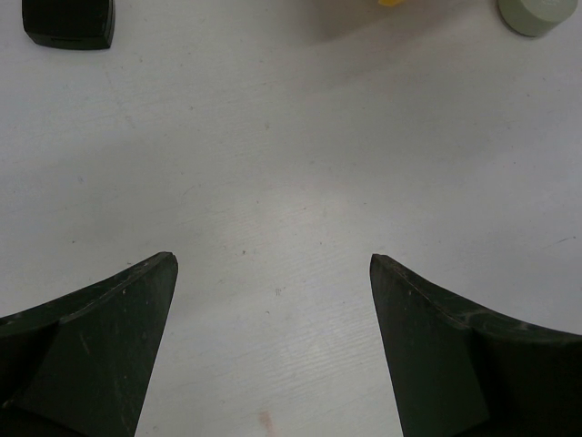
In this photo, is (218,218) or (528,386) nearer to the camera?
(528,386)

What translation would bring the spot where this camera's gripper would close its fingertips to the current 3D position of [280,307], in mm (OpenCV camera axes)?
(2, 57, 159)

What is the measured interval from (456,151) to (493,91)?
0.283 feet

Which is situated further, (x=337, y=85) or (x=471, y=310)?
(x=337, y=85)

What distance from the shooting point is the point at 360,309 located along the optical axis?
1.047 feet

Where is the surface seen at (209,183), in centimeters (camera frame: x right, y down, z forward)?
(-6.5, -3.4, 31.4)

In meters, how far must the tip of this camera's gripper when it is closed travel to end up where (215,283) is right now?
0.17

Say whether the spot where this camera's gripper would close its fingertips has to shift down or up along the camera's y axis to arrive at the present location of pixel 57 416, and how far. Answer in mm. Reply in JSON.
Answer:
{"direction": "down", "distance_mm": 25}

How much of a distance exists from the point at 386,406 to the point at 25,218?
34.2 cm

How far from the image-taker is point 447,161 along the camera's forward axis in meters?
0.36

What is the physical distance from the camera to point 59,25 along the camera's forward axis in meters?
0.29

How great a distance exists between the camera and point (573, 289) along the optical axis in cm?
35.7

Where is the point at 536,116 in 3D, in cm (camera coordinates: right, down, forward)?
(27.4, -11.5, 38.2)

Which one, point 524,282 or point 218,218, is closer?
point 218,218

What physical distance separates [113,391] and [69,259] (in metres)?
0.23

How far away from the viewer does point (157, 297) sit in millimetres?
131

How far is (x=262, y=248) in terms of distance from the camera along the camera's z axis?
0.31 meters

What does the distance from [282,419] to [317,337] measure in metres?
0.07

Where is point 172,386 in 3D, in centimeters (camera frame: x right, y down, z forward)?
(-9.0, 13.2, 28.5)

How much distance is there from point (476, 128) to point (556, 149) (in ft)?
0.32

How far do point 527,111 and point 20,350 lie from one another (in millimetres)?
466

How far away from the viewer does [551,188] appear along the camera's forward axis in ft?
1.22

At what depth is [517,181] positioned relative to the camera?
14.39 inches

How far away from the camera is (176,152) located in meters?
0.31

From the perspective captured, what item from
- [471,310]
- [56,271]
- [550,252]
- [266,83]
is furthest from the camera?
[550,252]

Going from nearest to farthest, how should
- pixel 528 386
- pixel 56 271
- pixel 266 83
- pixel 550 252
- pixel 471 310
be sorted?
pixel 528 386
pixel 471 310
pixel 56 271
pixel 266 83
pixel 550 252

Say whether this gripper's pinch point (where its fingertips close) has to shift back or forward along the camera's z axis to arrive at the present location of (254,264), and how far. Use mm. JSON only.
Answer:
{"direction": "forward", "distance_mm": 160}
